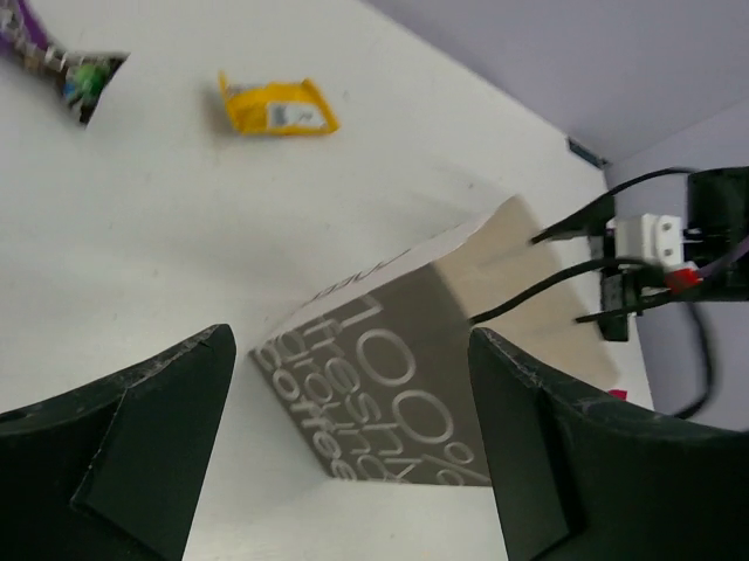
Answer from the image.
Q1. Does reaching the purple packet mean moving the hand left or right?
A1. left

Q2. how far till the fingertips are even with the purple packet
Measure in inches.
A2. 10

